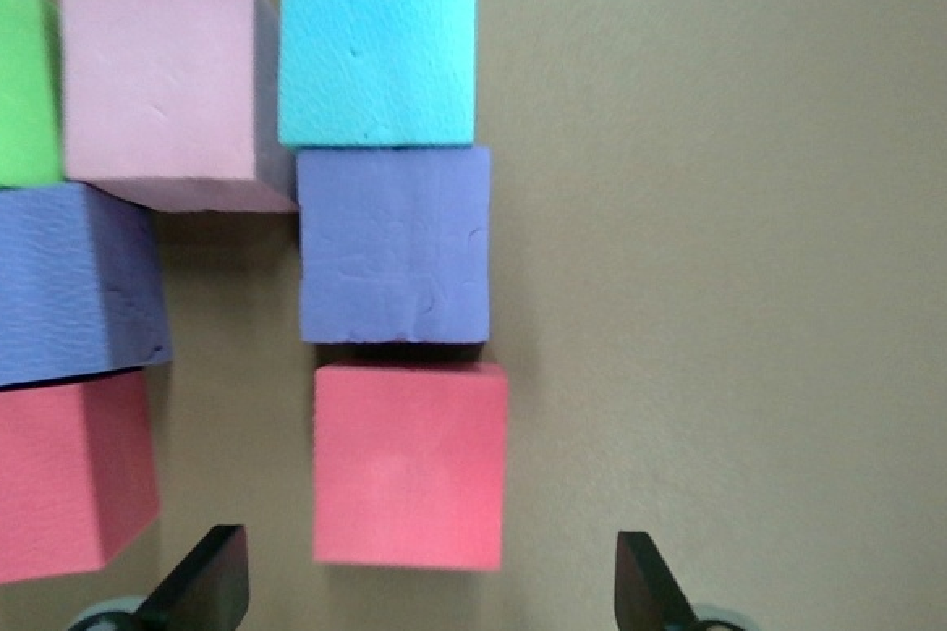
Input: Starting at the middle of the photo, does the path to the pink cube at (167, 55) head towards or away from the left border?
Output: towards
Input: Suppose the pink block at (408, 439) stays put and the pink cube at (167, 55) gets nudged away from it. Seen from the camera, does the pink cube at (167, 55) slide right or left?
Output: left
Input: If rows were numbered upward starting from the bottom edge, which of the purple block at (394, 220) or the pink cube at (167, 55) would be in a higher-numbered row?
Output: the pink cube
